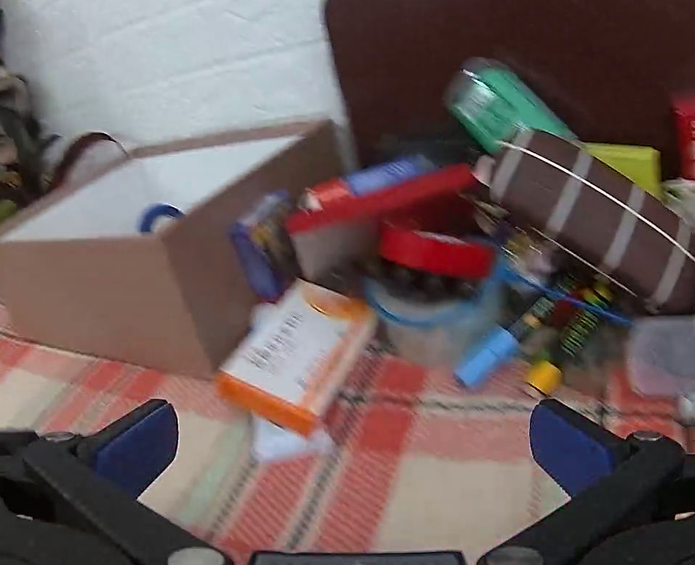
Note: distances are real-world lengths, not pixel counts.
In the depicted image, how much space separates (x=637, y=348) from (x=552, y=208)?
0.095 metres

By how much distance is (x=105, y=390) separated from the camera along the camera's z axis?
16.22 inches

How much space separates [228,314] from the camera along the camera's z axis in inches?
15.71

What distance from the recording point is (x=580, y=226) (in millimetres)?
295

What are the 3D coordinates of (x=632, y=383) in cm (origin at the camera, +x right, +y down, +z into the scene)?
(16.5, 5.9, 28.2)

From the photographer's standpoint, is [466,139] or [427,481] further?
[466,139]

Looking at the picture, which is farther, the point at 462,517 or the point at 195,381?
the point at 195,381

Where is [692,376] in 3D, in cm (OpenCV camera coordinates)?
(19.4, 5.4, 26.0)

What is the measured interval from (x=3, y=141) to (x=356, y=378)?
62.7 cm

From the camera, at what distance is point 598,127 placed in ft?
1.369

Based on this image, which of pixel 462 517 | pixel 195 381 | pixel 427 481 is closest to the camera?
pixel 462 517

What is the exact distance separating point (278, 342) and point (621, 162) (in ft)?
0.945

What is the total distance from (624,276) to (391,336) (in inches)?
6.29

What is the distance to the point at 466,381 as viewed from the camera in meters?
0.322

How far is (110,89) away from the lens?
0.627m

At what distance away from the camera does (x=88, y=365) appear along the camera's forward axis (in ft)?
1.469

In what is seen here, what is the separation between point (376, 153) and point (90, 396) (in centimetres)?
34.5

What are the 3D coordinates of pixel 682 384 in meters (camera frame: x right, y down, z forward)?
(0.188, 0.058, 0.262)

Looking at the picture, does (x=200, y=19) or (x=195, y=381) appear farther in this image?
(x=200, y=19)

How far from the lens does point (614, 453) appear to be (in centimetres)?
8.8

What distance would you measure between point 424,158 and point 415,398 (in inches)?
8.59

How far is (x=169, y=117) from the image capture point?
2.021 ft

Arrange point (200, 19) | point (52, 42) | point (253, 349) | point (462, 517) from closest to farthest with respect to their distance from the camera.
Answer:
point (462, 517), point (253, 349), point (200, 19), point (52, 42)
